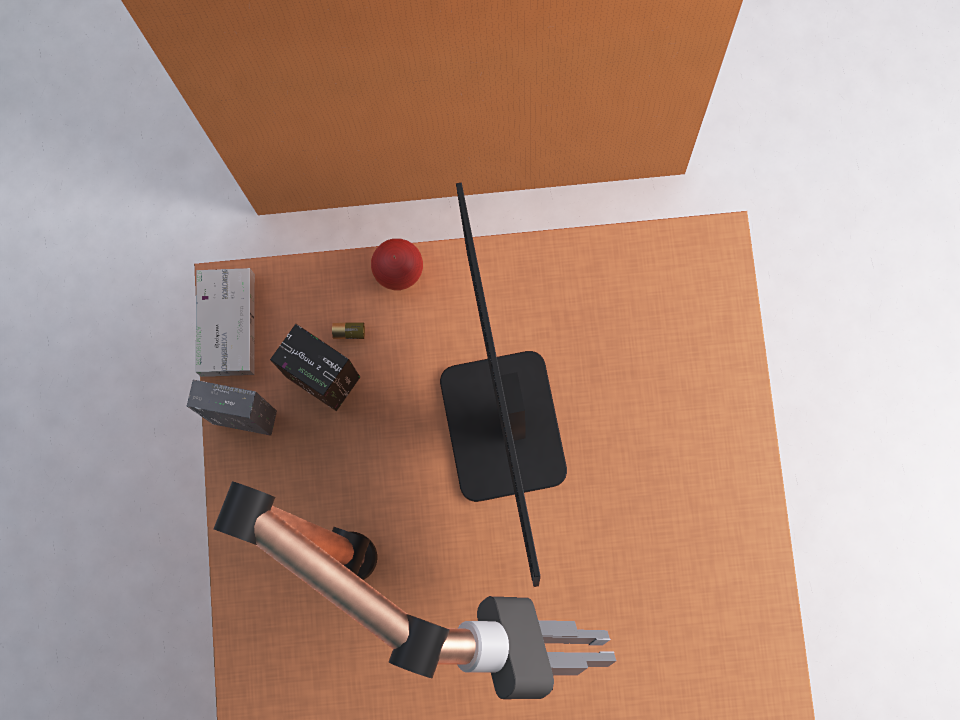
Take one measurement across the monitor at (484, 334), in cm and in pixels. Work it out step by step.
True size ≈ 52.7 cm
Opposite edges: (457, 195), (535, 586)
Size in pixels = √((535 - 457)² + (586 - 195)²) = 399 px
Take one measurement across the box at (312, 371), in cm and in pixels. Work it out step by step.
True size ≈ 7.3 cm
Opposite edges: (302, 387), (329, 346)
Size in pixels = √((329 - 302)² + (387 - 346)²) = 49 px
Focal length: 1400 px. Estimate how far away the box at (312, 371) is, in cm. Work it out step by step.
Depth = focal length · true size / size in pixels = 1400 · 7.3 / 49 = 208.6 cm
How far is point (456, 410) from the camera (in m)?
2.201
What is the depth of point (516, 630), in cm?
180.8
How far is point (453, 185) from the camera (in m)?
2.932
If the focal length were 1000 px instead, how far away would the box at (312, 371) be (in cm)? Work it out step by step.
Depth = focal length · true size / size in pixels = 1000 · 7.3 / 49 = 149.0 cm
